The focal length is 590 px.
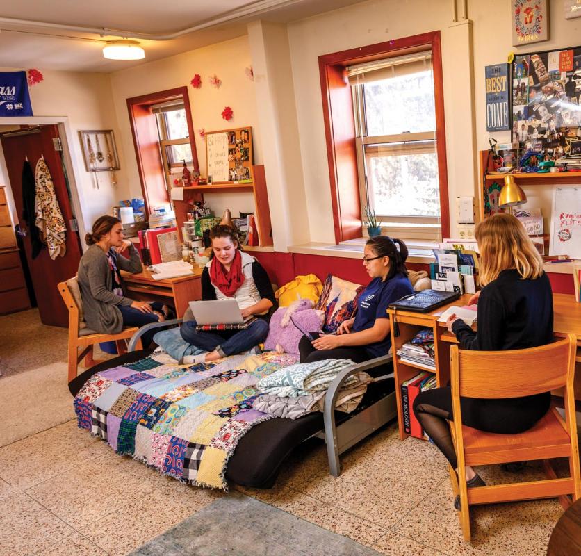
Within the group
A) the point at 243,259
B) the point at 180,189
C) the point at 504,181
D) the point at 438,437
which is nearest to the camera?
the point at 438,437

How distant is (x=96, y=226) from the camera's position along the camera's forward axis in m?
4.43

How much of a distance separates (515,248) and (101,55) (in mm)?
4018

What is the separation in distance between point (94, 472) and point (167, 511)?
2.15 feet

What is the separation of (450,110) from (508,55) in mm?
450

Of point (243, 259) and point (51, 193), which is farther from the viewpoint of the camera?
point (51, 193)

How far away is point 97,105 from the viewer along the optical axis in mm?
5793

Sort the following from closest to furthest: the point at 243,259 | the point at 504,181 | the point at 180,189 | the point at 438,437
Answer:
1. the point at 438,437
2. the point at 504,181
3. the point at 243,259
4. the point at 180,189

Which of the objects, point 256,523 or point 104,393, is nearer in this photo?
point 256,523

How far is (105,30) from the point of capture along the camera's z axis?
4.14 m

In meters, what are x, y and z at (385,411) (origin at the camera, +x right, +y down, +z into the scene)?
(0.53, 0.74, 3.29)

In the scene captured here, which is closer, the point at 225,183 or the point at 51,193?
the point at 225,183

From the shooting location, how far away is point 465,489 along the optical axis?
91.3 inches

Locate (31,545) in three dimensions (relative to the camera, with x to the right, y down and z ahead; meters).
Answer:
(-1.17, 1.21, 2.66)

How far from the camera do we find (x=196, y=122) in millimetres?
5191

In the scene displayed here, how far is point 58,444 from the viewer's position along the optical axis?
361cm

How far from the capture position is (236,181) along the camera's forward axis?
4848 mm

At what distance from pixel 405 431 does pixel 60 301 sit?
14.0ft

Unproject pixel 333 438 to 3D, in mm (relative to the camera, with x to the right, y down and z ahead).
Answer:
(210, 789, 2893)

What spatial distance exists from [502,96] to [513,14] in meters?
0.42

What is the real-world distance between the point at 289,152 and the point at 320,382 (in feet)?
6.76

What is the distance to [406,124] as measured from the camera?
4.05 metres

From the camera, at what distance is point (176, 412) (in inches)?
123
